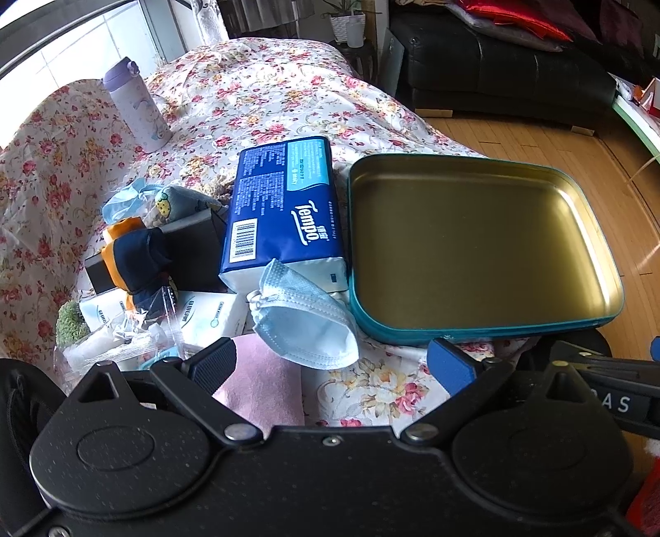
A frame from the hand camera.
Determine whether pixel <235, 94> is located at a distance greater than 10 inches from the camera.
yes
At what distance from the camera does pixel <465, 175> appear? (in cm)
approximately 32.9 centimeters
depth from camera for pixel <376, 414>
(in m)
approximately 0.214 meters
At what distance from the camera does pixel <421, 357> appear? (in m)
approximately 0.220 meters
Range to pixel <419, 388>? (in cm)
approximately 22.1 centimeters
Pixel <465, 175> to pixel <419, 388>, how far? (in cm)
approximately 24.7 centimeters
